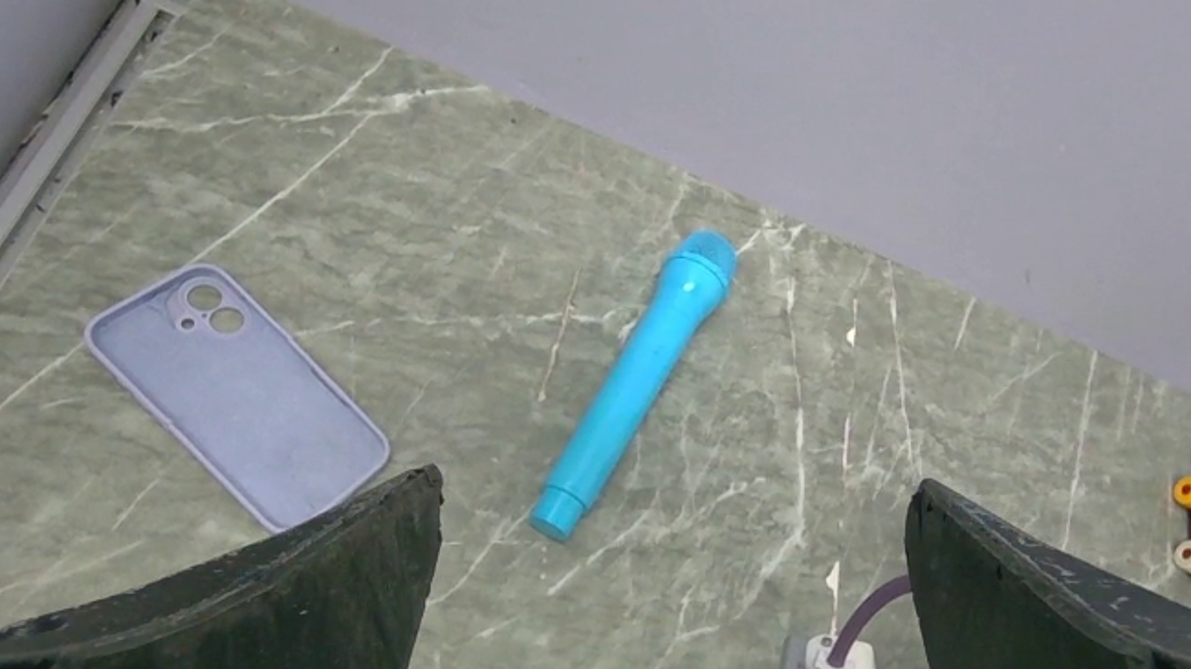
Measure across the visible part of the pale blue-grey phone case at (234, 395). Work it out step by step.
True size: about 7.7 cm
Edge pixels: (185, 445), (290, 340)
Size in pixels = sqrt((290 - 185)^2 + (445 - 340)^2) = 148 px
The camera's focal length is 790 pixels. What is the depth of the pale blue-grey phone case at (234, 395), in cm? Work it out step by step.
Distance from the camera = focal length * true size / size in pixels = 790 * 7.7 / 148 = 41.1 cm
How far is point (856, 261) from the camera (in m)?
0.661
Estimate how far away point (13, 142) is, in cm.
42.8
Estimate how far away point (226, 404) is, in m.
0.419
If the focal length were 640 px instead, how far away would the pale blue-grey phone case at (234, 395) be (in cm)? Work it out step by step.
Distance from the camera = focal length * true size / size in pixels = 640 * 7.7 / 148 = 33.3 cm
